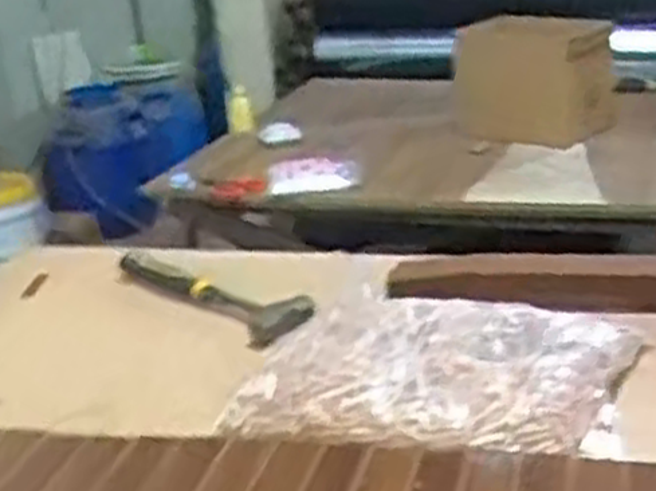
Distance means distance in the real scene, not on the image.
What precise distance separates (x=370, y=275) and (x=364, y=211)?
39.16 inches

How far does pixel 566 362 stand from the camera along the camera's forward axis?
807mm

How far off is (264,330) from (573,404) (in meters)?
0.353

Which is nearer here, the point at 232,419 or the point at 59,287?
the point at 232,419

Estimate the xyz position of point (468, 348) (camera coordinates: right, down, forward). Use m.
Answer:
(0.128, 0.093, 0.892)

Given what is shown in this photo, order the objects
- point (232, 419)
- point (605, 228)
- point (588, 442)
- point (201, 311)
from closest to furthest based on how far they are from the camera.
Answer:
point (588, 442) → point (232, 419) → point (201, 311) → point (605, 228)

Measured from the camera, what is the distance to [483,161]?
219.1 cm

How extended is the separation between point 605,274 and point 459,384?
269 mm

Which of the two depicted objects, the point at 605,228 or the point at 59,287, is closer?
the point at 59,287

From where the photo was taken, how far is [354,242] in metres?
2.244

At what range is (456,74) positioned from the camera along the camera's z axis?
9.454ft

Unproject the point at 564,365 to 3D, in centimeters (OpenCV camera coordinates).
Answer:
(19.5, 9.9, 80.3)

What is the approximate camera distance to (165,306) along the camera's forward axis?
1.085m

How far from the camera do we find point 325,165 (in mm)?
2047

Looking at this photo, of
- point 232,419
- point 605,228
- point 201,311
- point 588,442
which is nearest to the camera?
point 588,442

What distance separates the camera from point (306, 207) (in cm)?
215.9

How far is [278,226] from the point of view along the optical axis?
2255mm

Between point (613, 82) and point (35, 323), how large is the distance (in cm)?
201.5

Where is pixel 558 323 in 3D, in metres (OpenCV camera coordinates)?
(0.208, 0.070, 0.881)

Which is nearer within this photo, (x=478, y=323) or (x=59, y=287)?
(x=478, y=323)

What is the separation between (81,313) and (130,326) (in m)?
0.066

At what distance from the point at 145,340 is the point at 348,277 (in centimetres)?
23.7

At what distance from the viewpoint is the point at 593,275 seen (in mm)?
1002
